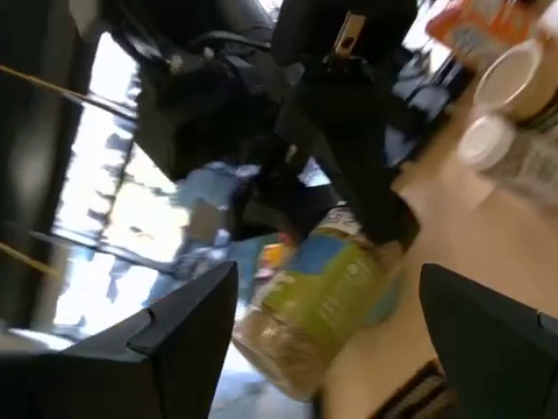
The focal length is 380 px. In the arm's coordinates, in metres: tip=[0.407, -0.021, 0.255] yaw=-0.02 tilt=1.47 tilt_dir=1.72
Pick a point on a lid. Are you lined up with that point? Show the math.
Lid: pixel (487, 141)
Where the gripper would land if lowered vertically: right of the picture
Error right in the picture ≈ 0.044 m (measured parallel to the ground, though from here the point appears left of the landing spot)
Error up in the picture ≈ 0.206 m
Picture right, in the arm's axes = (cos(yaw), sin(yaw)) = (cos(-0.02), sin(-0.02)) = (1.000, -0.020)
Picture up, in the arm's axes = (-sin(yaw), cos(yaw)) = (0.020, 1.000)
Move = error right × picture right + error up × picture up = 0.044 × (1.000, -0.020) + 0.206 × (0.020, 1.000) = (0.048, 0.205) m
Target = tip + move = (0.407, -0.021) + (0.048, 0.205) = (0.455, 0.184) m
Distance to move = √(0.048² + 0.205²) = 0.211 m
Lined up (within 0.02 m)? 0.211 ≥ 0.02, so no
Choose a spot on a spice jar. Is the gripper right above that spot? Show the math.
Spice jar: pixel (515, 156)
Where the gripper would land if lowered vertically: right of the picture
Error right in the picture ≈ 0.047 m (measured parallel to the ground, though from here the point appears left of the landing spot)
Error up in the picture ≈ 0.198 m
Picture right, in the arm's axes = (cos(yaw), sin(yaw)) = (cos(-0.02), sin(-0.02)) = (1.000, -0.020)
Picture up, in the arm's axes = (-sin(yaw), cos(yaw)) = (0.020, 1.000)
Move = error right × picture right + error up × picture up = 0.047 × (1.000, -0.020) + 0.198 × (0.020, 1.000) = (0.051, 0.197) m
Target = tip + move = (0.407, -0.021) + (0.051, 0.197) = (0.458, 0.176) m
Distance to move = √(0.051² + 0.197²) = 0.203 m
Lined up (within 0.02 m)? 0.203 ≥ 0.02, so no
